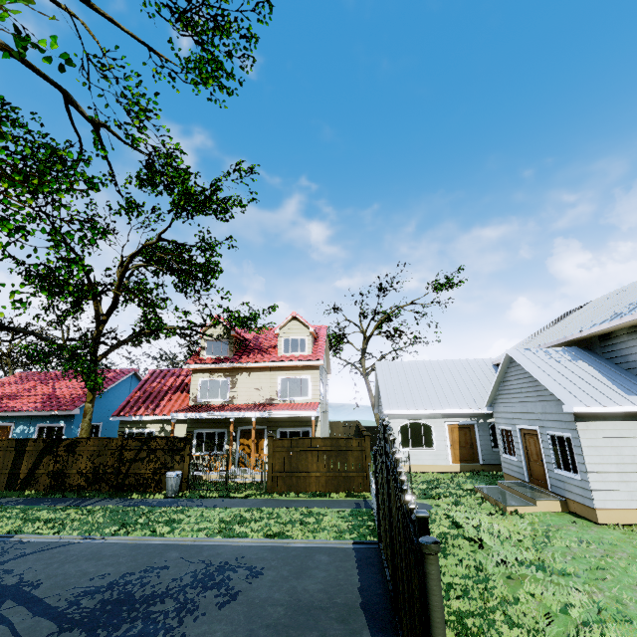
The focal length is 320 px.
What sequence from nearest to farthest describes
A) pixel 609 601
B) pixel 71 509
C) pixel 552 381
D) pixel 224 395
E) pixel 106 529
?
1. pixel 609 601
2. pixel 106 529
3. pixel 552 381
4. pixel 71 509
5. pixel 224 395

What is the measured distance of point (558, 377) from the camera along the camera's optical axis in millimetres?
11570

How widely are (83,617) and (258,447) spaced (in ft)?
41.3

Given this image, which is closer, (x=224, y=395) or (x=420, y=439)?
(x=420, y=439)

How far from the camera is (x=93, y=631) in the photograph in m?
5.59

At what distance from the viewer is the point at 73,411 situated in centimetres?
2017

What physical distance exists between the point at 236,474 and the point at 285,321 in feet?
29.0

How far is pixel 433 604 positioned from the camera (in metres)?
2.93

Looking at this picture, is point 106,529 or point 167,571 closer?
point 167,571

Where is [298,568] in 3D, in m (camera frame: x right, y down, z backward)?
(-0.49, 6.06, -7.71)

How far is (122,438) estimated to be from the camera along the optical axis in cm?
1527

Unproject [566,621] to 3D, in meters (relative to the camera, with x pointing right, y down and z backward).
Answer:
(4.27, 5.22, -5.48)

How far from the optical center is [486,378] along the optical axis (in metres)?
20.0

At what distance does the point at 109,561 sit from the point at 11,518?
6.87 m

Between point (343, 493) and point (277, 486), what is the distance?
117 inches

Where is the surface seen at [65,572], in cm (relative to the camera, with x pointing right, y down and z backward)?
(-613, 615, -771)

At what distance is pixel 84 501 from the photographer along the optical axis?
13.6m

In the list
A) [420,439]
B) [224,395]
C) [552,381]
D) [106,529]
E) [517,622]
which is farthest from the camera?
[224,395]

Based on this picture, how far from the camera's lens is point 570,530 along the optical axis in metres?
9.17

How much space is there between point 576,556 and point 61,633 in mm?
10812

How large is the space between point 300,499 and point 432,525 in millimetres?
5583

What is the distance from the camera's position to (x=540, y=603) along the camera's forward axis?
6.04 meters

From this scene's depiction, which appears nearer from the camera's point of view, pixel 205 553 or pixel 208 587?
pixel 208 587
